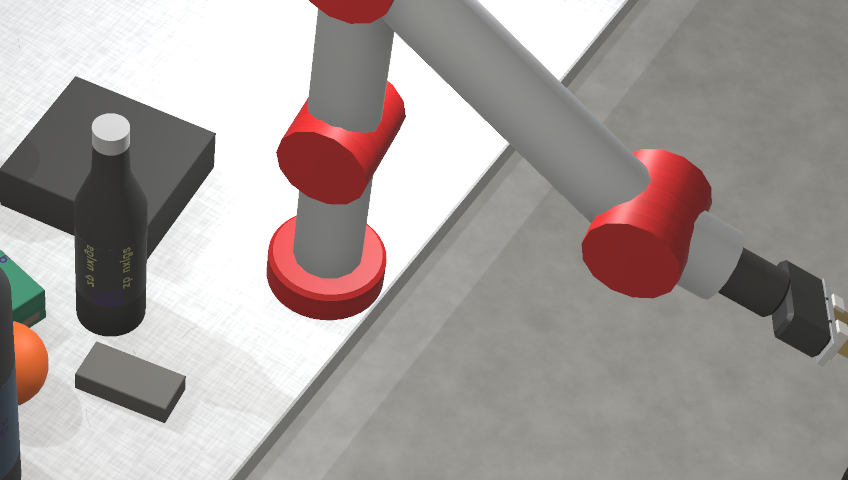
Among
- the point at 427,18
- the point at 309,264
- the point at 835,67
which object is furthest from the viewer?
the point at 835,67

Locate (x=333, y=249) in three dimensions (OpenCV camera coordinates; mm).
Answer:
(-78, 8, 1844)

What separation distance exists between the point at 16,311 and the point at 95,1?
42.3cm

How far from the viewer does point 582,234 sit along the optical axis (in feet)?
10.60

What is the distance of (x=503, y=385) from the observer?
3030 mm

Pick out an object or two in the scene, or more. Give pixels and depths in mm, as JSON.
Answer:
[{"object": "box", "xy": [66, 159], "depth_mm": 1912}, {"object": "block", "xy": [130, 382], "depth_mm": 1795}]

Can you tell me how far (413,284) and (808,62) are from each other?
2.761 feet

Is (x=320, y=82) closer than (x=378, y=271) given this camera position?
Yes

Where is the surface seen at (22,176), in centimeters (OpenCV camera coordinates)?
(-35.4, -5.6, 189.4)

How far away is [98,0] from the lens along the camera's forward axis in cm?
211.7

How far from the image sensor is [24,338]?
1.76 meters

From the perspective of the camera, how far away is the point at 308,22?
212.9cm

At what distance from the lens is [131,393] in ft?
5.86

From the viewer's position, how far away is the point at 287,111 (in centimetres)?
204.7

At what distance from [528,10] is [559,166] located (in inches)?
22.30

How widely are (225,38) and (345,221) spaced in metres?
0.36

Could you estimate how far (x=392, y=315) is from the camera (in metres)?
3.09

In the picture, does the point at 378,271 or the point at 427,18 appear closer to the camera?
the point at 427,18
